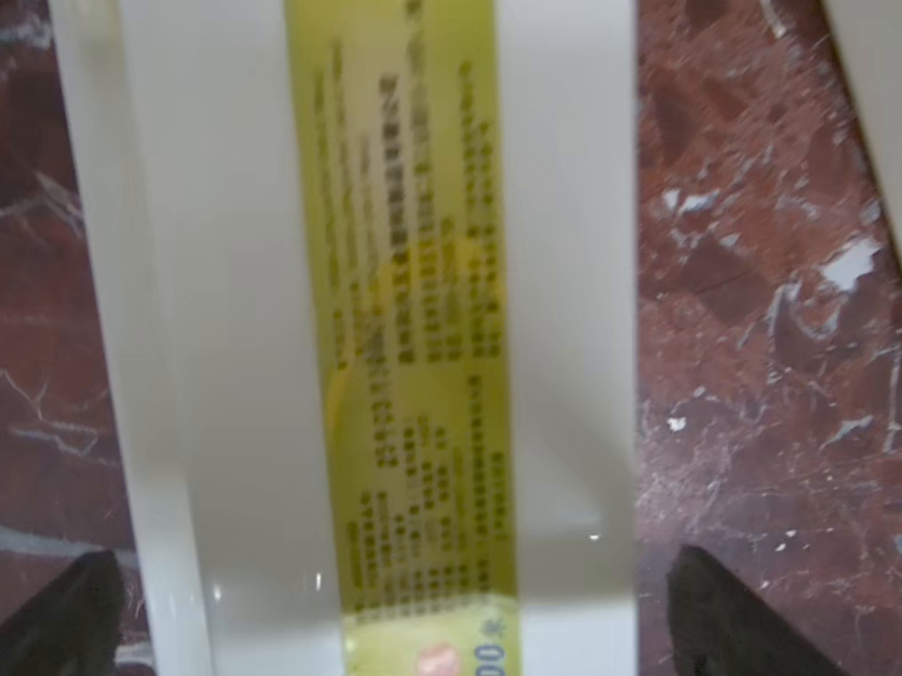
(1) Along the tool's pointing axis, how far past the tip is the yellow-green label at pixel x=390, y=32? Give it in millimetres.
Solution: 23 mm.
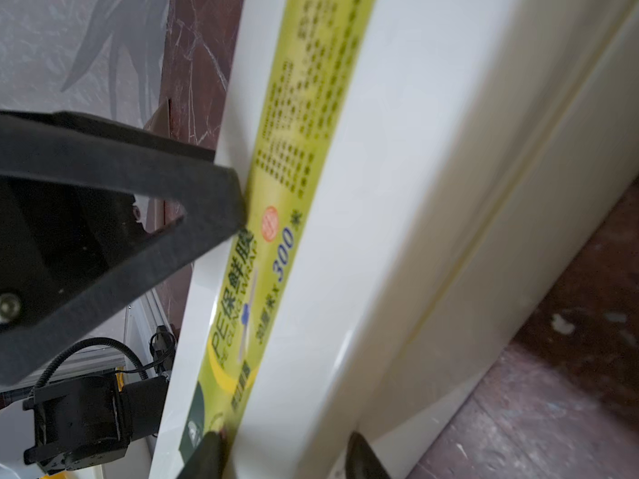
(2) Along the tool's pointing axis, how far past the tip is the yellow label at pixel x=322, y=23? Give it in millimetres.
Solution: 13 mm.
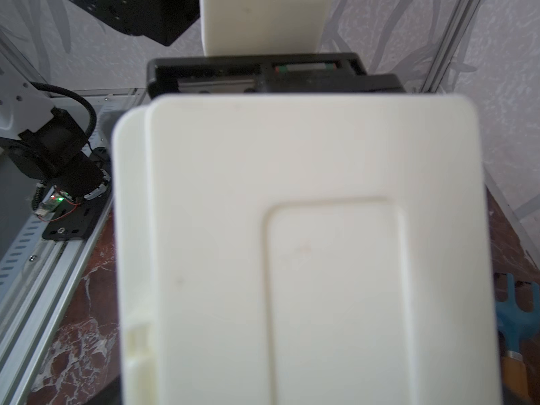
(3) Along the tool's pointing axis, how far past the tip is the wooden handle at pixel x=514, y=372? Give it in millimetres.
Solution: 95 mm.
